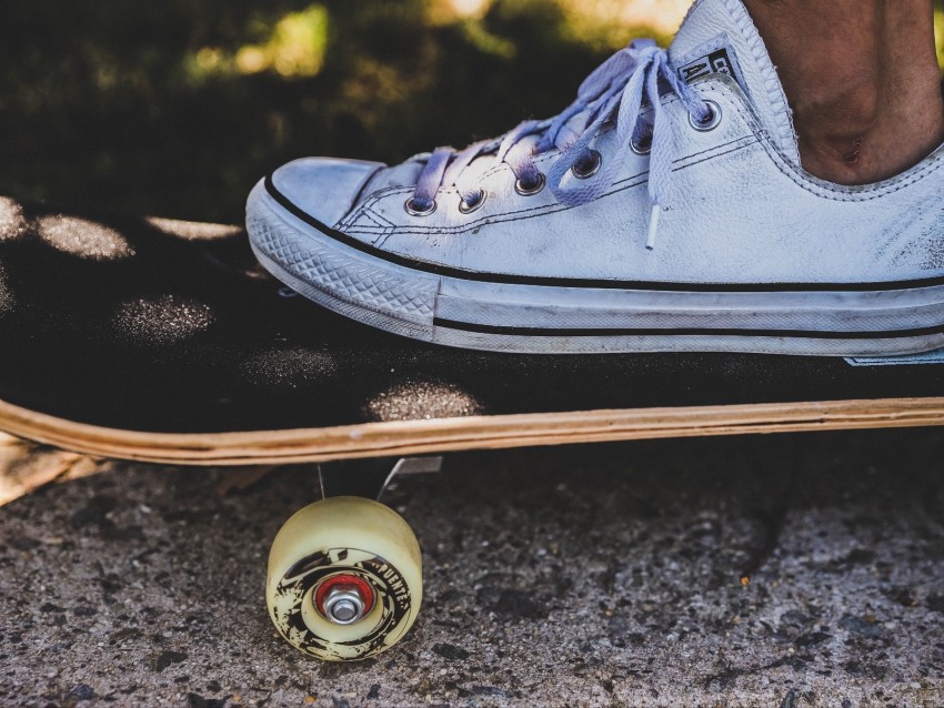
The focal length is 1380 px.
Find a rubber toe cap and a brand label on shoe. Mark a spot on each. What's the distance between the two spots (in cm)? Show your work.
Rubber toe cap: pixel (323, 185), depth ≈ 51.4 cm
Brand label on shoe: pixel (712, 63), depth ≈ 48.7 cm
Gap in the image plane ≈ 14.6 cm
Depth gap = 51.4 - 48.7 = 2.7 cm
Straight-line distance = sqrt(gap in the image plane^2 + depth gap^2) = sqrt(14.6^2 + 2.7^2) = 14.8 cm
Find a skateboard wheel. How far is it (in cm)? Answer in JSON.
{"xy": [344, 578], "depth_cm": 45.3}
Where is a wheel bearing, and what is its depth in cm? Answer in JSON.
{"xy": [344, 599], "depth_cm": 45.3}
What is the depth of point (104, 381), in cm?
46.4
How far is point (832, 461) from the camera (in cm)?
59.2
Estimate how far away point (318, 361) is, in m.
0.49
